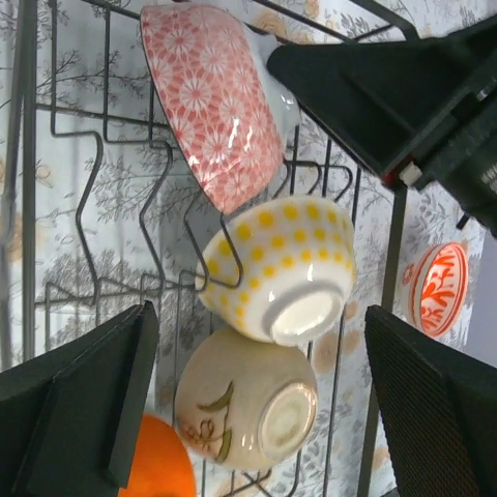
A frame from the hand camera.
my fingertips and the red-patterned bowl at pixel x=199, y=49, less than 6.4 cm apart?
(A) No (B) Yes
Answer: (A)
How far must I translate sideways so my jaws align with the orange bowl at pixel x=163, y=473?
(A) right 6 cm (B) left 6 cm
Answer: (B)
Work out how far the orange bowl at pixel x=163, y=473 is from the camera's viewpoint.
(A) 27 cm (B) 16 cm
Answer: (A)
